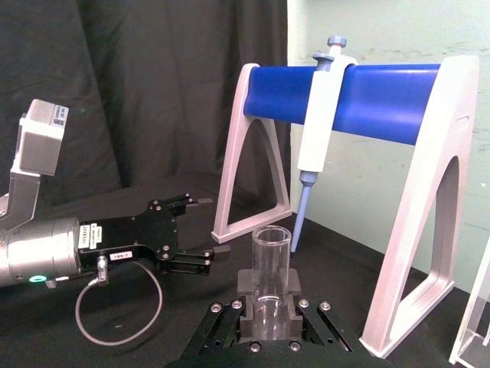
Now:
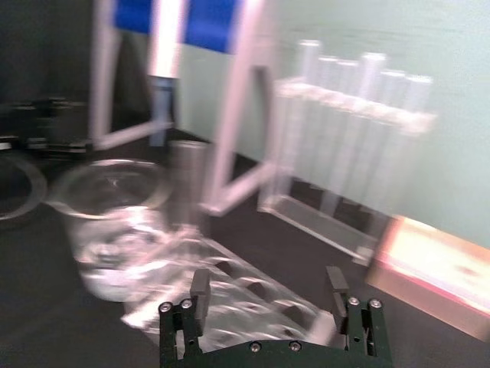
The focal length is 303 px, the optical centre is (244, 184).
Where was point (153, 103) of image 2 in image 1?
[276, 189]
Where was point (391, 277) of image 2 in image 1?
out of view
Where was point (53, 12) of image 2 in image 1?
[185, 105]
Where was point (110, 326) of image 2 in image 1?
out of view
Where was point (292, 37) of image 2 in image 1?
hidden
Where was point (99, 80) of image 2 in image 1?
[227, 169]
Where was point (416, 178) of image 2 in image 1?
out of view
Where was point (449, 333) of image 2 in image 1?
out of view
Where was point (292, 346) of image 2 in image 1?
on the gripper
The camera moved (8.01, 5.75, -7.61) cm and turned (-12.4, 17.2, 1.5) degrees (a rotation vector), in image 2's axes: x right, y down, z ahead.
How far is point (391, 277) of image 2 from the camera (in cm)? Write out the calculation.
Same point in image 1: out of view, so can't triangulate
Estimated depth ≈ 32.2 cm
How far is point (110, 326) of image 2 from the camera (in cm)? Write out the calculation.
Same point in image 1: out of view, so can't triangulate
Estimated depth ≈ 28.5 cm
